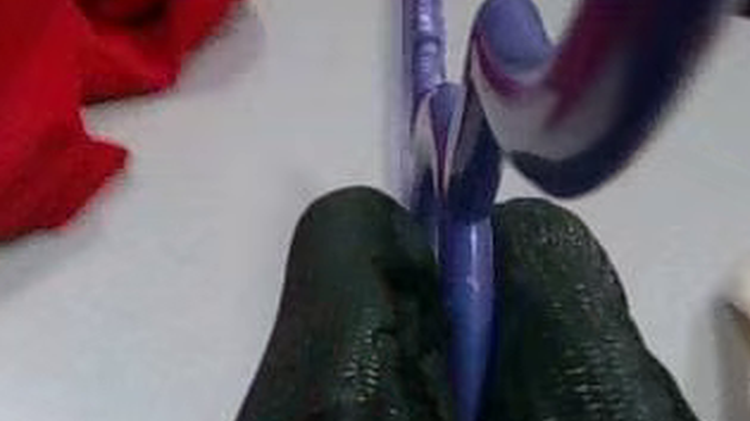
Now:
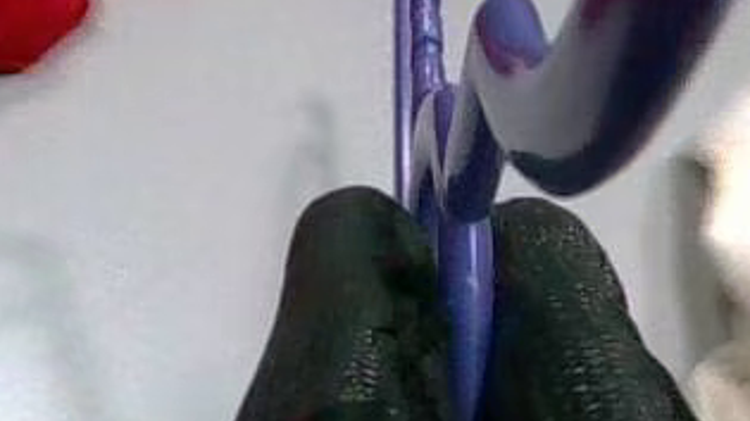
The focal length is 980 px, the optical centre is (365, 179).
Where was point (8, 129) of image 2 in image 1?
[45, 294]
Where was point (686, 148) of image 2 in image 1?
[728, 290]
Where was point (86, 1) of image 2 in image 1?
[121, 152]
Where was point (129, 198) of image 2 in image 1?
[168, 368]
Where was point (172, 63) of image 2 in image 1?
[206, 211]
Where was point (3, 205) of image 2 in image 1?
[42, 381]
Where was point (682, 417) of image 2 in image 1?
on the gripper
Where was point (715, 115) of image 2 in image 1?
out of view
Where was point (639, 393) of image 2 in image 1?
on the gripper
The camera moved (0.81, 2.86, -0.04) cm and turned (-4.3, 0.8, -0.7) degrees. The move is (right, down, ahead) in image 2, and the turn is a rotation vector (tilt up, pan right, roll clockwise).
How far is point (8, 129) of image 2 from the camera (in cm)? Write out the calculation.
Same point in image 1: (45, 294)
Lens distortion: small
With the camera's turn undone = (45, 294) rotated by (4.3, -0.8, 0.7) degrees = (31, 216)
Parallax in y = 216 - 129 = 87 px
Pixels from centre = 216 - 179 = 37 px
Depth = (focal length · move down - pixels from centre · move ahead) / parallax = (980 · 2.86 - 37 · (-0.04)) / 87 = (2802.8 - (-1.48)) / 87 = 2804.28 / 87 = 32.2 cm
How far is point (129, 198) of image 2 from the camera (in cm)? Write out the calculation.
Same point in image 1: (168, 368)
Lens distortion: small
With the camera's turn undone = (168, 368) rotated by (4.3, -0.8, 0.7) degrees = (154, 291)
Parallax in y = 291 - 198 = 93 px
Pixels from centre = 291 - 179 = 112 px
Depth = (focal length · move down - pixels from centre · move ahead) / parallax = (980 · 2.86 - 112 · (-0.04)) / 93 = (2802.8 - (-4.48)) / 93 = 2807.28 / 93 = 30.2 cm
